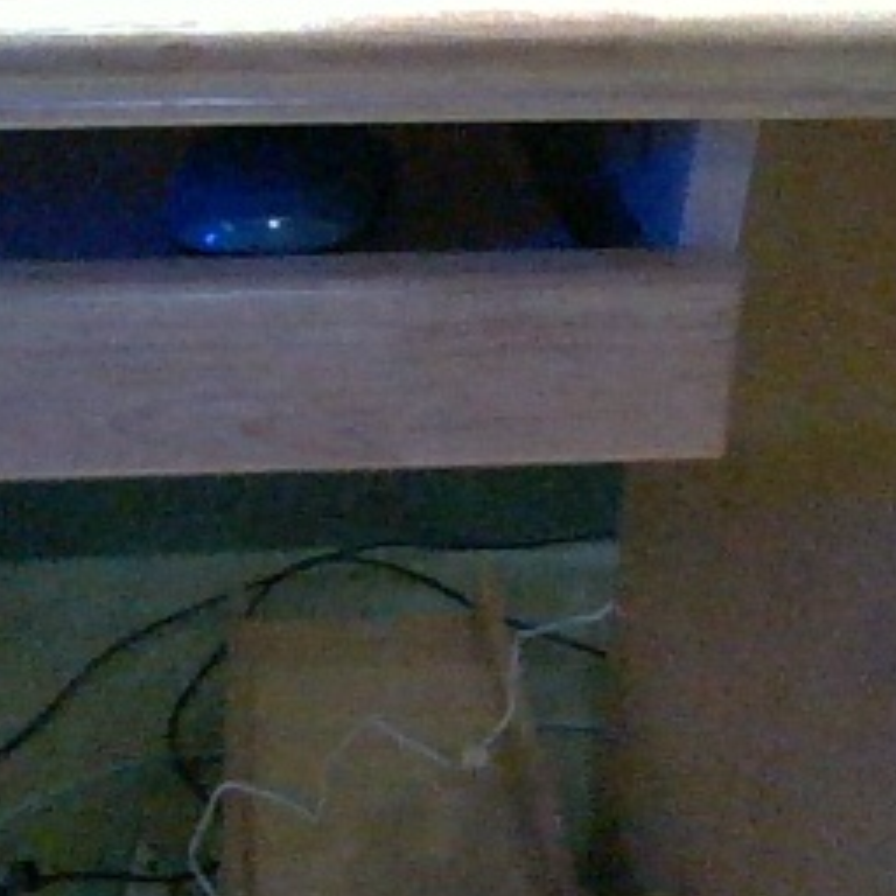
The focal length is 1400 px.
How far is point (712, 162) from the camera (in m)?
0.32
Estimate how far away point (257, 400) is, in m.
0.32
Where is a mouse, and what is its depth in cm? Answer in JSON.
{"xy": [264, 218], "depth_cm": 31.9}
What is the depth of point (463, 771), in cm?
132.2
